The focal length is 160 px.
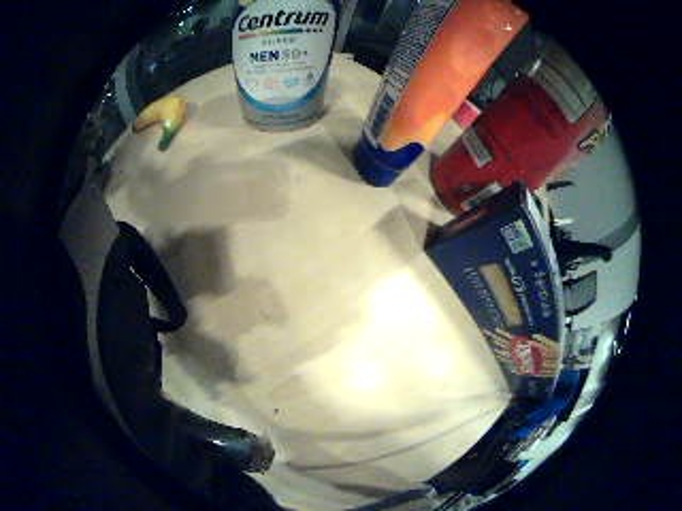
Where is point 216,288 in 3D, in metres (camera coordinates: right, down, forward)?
(-0.058, 0.025, 0.060)

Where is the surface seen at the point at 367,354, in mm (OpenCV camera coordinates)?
(11, 57, 66)

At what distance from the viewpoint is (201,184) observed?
7.1cm

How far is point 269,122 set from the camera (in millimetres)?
80

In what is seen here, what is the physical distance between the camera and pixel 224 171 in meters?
0.076

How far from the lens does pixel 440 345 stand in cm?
7.3

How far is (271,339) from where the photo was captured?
0.197ft

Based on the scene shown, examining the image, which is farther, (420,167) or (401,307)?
(420,167)

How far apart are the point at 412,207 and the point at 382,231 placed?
27mm

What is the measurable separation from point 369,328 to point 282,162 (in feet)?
0.320

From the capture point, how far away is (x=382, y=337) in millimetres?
69

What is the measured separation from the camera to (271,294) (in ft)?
0.215

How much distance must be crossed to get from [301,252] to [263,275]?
2.0 centimetres

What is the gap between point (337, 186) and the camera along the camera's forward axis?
3.42 inches

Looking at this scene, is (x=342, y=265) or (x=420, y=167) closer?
(x=342, y=265)

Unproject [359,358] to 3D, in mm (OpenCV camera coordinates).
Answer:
(7, 59, 65)

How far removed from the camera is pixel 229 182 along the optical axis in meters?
0.075

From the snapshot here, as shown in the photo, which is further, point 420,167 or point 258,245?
point 420,167

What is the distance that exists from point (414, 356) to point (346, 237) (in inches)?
2.89

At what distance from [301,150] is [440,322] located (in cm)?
12.8

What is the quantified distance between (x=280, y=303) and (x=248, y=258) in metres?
0.025
